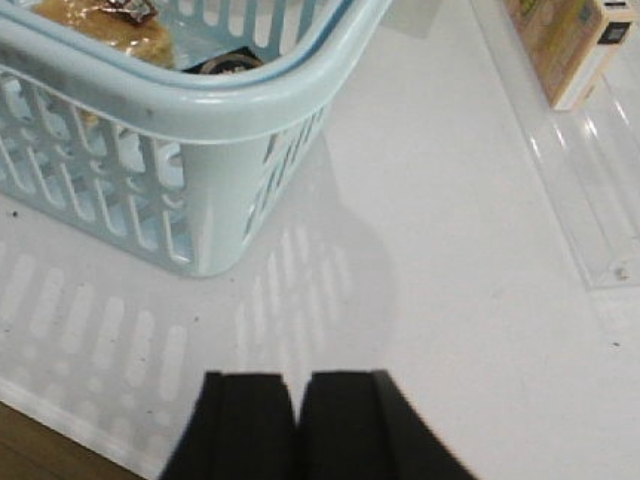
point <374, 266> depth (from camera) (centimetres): 44.1
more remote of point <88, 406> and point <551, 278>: point <551, 278>
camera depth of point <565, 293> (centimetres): 45.0
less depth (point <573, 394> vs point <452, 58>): point <573, 394>
